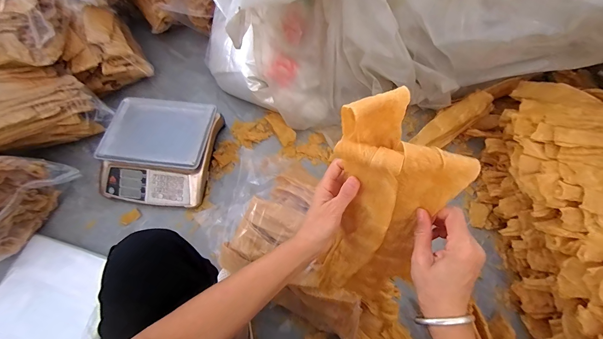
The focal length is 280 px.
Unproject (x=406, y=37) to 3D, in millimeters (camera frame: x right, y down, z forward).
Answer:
(308, -388, 808)

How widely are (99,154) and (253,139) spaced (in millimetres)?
475

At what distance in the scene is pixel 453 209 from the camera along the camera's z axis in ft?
0.976

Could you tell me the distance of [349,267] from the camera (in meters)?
0.424

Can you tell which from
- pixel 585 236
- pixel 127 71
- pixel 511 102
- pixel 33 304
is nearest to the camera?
pixel 585 236

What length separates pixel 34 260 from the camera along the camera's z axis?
793 mm

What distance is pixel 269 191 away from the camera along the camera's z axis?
2.481ft

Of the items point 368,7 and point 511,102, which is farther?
point 511,102

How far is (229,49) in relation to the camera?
0.893 metres

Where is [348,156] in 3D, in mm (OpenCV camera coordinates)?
(50, -13, 293)

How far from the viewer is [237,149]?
3.125ft

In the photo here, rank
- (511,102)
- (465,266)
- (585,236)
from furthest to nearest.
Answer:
(511,102) > (585,236) > (465,266)

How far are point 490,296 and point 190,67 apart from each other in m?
1.250

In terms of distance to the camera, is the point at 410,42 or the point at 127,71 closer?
the point at 410,42

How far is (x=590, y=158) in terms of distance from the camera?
59.2cm

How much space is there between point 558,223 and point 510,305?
0.862 ft

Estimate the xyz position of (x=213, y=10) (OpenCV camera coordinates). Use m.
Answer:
(-0.336, -0.607, 1.057)

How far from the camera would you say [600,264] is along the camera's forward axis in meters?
0.508

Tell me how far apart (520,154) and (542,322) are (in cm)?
38.2

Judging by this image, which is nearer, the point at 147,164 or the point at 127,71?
the point at 147,164

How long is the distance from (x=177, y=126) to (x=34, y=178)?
41.8 cm

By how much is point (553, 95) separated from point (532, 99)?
0.051 m

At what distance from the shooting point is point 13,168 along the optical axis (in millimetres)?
745
